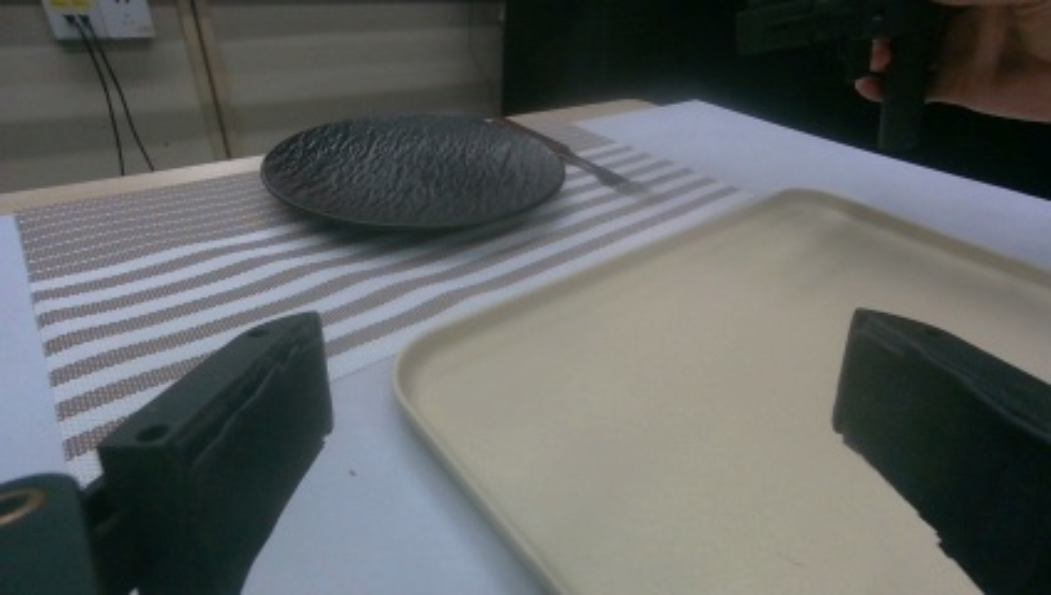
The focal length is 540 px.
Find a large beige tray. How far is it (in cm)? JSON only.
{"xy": [744, 348], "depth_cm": 26.6}
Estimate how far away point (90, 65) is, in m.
1.123
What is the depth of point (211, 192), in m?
0.372
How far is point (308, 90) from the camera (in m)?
1.467
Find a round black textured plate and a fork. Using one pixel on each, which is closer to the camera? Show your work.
Round black textured plate: at (415, 167), depth ≈ 41.2 cm
Fork: at (581, 162), depth ≈ 46.8 cm
Compare the depths: 41.2 < 46.8
Closer: round black textured plate
